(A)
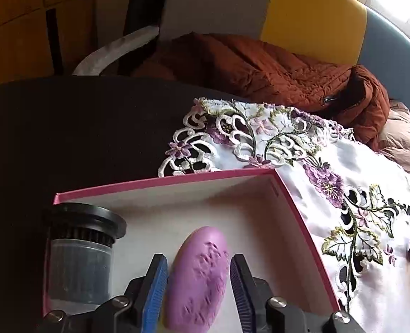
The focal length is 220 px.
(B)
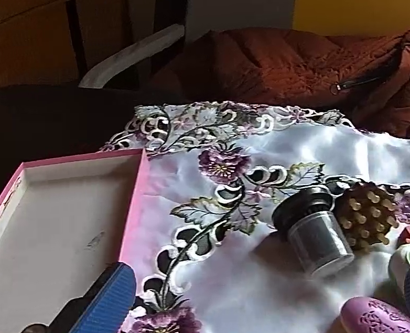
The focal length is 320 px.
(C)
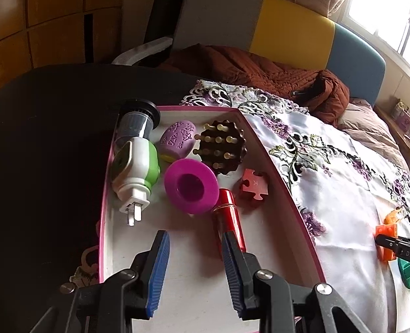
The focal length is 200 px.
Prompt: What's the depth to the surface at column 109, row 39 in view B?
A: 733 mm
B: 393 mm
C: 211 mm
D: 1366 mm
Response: D: 1366 mm

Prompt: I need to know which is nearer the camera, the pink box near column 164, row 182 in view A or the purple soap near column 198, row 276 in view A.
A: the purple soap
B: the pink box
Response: A: the purple soap

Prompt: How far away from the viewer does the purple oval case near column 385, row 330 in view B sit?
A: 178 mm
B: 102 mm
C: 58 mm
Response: A: 178 mm

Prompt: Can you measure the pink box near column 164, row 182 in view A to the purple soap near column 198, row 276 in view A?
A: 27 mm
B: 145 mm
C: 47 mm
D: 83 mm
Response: D: 83 mm

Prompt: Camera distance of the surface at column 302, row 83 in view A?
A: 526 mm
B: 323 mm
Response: A: 526 mm

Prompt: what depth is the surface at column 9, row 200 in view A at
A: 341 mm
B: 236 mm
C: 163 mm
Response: C: 163 mm

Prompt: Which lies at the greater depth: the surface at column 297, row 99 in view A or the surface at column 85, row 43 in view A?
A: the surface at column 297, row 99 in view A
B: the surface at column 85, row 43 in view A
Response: B: the surface at column 85, row 43 in view A

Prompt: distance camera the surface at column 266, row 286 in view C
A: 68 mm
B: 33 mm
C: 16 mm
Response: A: 68 mm

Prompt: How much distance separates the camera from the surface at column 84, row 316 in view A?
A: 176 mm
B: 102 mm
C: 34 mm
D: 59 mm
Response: D: 59 mm

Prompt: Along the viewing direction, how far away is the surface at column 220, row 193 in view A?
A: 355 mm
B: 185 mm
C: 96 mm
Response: B: 185 mm

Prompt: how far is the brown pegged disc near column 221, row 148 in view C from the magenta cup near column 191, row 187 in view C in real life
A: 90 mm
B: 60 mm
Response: B: 60 mm

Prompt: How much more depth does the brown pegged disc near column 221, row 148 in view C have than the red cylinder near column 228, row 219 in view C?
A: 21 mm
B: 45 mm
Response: B: 45 mm

